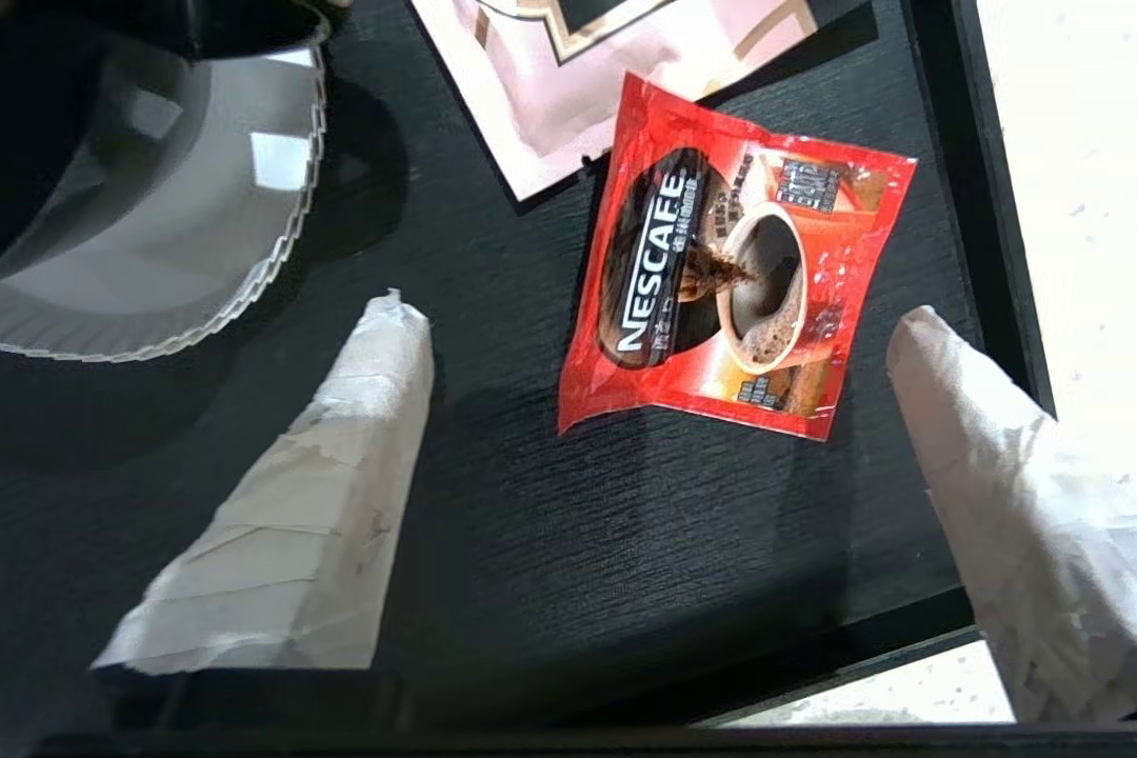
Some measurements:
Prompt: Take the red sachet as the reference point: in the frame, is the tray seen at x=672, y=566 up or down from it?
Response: Down

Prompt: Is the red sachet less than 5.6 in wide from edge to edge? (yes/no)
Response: Yes

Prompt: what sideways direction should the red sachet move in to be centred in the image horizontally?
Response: Left

